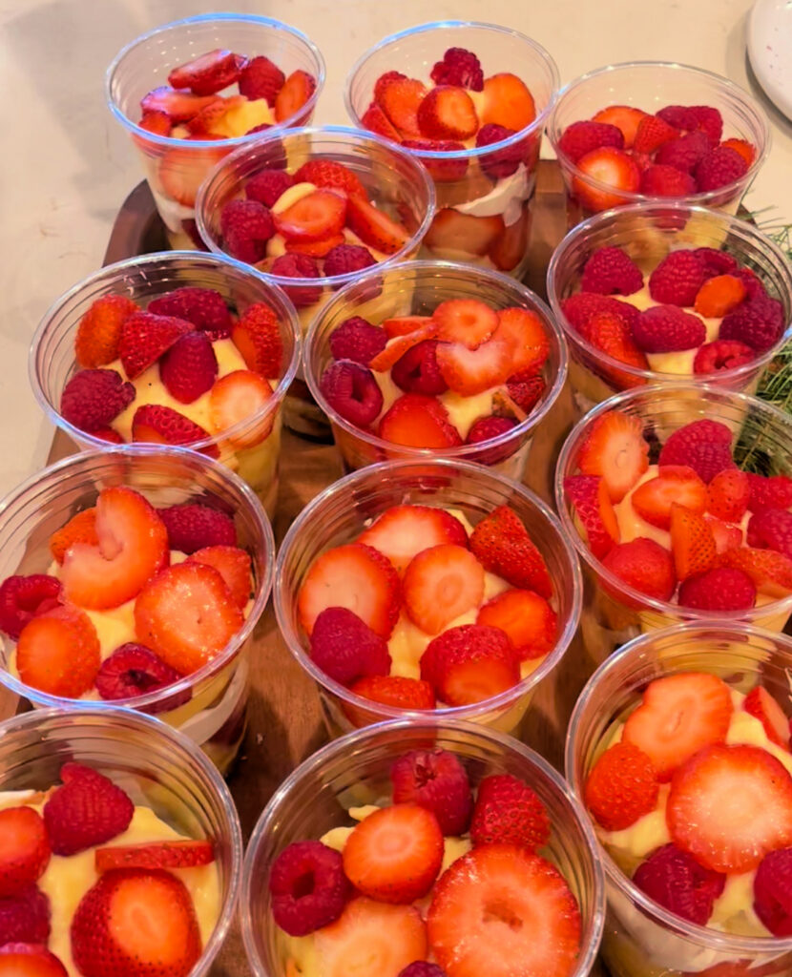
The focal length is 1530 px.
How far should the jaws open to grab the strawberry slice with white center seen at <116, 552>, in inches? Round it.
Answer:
approximately 1 inch
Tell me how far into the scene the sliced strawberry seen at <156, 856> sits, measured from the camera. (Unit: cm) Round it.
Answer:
approximately 41 centimeters
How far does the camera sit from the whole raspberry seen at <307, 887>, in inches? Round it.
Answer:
approximately 16 inches
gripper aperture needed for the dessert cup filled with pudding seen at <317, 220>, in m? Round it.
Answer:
approximately 0.08 meters
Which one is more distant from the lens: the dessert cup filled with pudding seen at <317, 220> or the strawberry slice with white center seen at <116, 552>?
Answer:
the dessert cup filled with pudding
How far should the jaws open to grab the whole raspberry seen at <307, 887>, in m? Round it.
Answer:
approximately 0.02 meters
